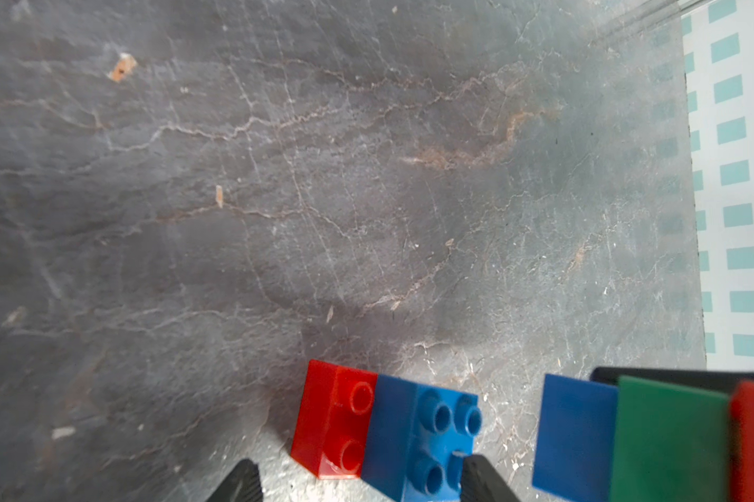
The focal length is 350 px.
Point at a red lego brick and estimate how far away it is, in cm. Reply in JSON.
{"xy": [334, 419], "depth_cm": 11.0}
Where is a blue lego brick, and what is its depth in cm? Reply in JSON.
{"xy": [420, 446], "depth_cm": 10.5}
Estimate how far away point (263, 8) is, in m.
0.12
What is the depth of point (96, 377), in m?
0.09
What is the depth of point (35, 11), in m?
0.09
